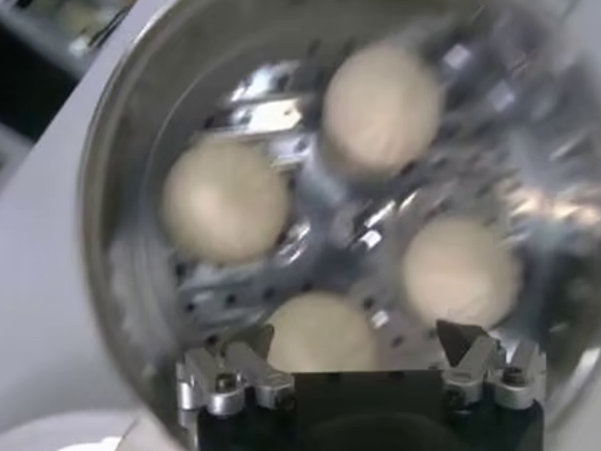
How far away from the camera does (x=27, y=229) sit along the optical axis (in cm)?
43.0

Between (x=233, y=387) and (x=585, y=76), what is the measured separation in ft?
0.810

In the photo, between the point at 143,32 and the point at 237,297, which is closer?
the point at 143,32

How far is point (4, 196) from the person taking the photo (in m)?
0.432

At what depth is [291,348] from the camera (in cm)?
26.3

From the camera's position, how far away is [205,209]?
24.4cm

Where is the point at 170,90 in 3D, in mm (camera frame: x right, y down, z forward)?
(-75, -79, 270)

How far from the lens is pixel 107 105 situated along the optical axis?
224 millimetres

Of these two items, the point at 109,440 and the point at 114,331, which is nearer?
the point at 114,331

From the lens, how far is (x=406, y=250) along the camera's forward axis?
29.1 cm

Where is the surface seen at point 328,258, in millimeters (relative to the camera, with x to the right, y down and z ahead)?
(19, 22, 292)

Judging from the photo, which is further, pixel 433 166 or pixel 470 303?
pixel 433 166

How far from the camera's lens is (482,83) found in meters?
0.300

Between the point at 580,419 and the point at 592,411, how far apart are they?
0.055ft

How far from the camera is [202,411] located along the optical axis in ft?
0.484

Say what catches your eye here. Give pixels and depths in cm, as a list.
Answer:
- steamer (109, 146): 22.7 cm

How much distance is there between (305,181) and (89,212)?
5.22 inches

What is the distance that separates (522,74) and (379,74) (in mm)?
96
